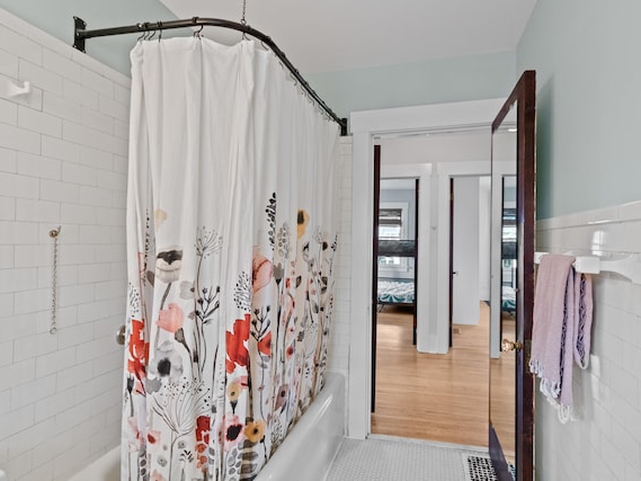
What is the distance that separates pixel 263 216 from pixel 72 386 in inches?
40.6

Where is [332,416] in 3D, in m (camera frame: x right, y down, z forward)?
(0.08, 1.03, 2.21)

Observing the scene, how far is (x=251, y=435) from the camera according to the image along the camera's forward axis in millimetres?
1466

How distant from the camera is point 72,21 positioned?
1.55 meters

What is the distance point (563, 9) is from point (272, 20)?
142cm

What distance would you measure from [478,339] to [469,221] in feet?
5.52

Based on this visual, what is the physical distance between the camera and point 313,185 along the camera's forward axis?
199cm

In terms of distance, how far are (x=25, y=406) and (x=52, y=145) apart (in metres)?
0.94

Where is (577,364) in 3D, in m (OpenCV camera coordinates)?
(0.87, 0.42, 1.23)

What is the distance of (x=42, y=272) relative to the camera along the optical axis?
1414 millimetres

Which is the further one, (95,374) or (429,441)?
(429,441)

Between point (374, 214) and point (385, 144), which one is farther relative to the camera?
point (385, 144)

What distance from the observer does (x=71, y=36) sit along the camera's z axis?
60.8 inches

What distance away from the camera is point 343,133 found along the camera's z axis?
256 centimetres

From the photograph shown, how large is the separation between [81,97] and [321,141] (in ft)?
3.67

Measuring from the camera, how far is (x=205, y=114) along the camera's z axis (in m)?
1.38

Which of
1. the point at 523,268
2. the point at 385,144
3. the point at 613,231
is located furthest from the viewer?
the point at 385,144

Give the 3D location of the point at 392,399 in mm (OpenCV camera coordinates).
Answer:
(608, 1331, 3124)

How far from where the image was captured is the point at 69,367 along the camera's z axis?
1.53 metres

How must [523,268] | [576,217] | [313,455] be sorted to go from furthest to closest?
1. [313,455]
2. [523,268]
3. [576,217]

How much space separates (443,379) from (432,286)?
45.7 inches

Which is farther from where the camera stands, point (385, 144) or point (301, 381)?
point (385, 144)

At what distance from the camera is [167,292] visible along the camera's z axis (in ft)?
4.43
